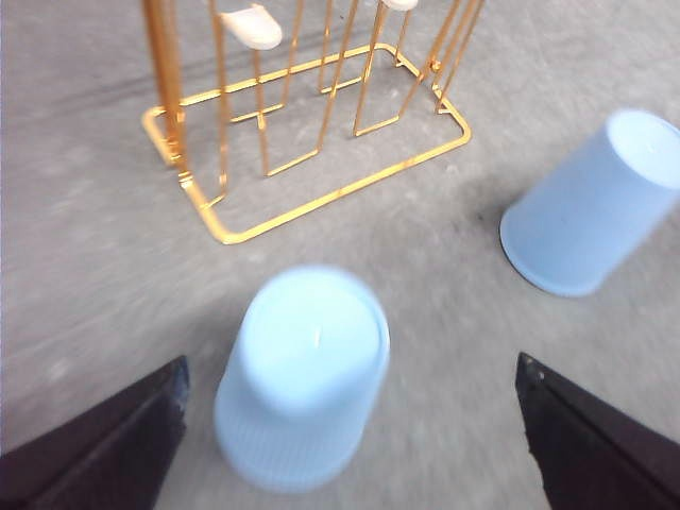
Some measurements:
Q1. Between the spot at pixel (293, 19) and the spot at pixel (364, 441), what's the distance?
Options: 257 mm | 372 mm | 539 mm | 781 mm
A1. 372 mm

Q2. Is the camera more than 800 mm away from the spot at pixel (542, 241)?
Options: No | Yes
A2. No

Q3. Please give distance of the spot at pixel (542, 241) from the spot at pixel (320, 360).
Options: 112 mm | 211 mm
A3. 211 mm

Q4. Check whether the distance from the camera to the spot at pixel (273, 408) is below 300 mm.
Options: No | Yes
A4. Yes

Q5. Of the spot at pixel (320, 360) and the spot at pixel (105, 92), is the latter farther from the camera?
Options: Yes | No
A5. Yes

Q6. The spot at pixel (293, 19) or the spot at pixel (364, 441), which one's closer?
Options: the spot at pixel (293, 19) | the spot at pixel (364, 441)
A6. the spot at pixel (364, 441)

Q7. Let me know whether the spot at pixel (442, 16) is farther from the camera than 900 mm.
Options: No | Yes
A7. No

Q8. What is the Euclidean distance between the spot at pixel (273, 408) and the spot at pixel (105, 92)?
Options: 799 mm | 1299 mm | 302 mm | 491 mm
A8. 302 mm

